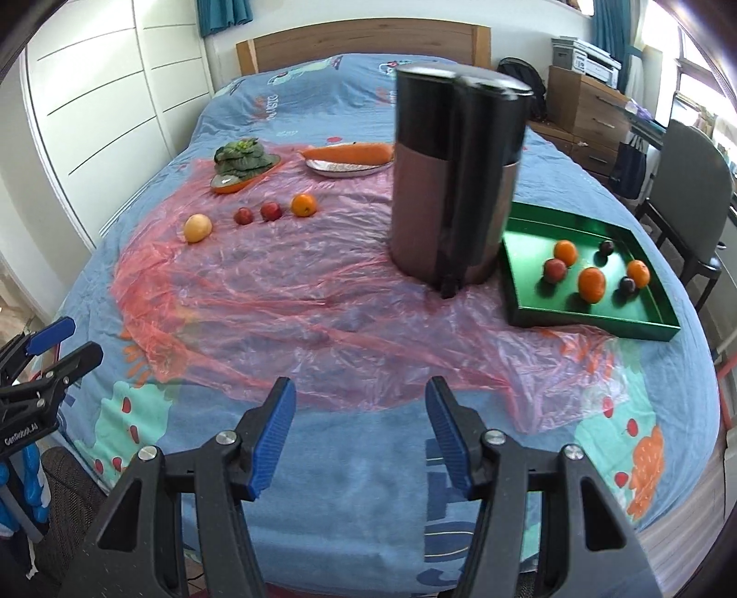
Can you tell me which is farther away, the green tray at (594, 317) or the spot at pixel (163, 259)? Answer in a sentence.
Answer:
The farther one is the spot at pixel (163, 259).
distance the green tray at (594, 317) and the spot at pixel (531, 418)
Round it. Tell me briefly.
Answer:
Just about 0.14 m.
How far back from the lens is the spot at pixel (161, 242)? Round it. Answer in a sentence.
Answer:
I'd estimate 0.42 m.
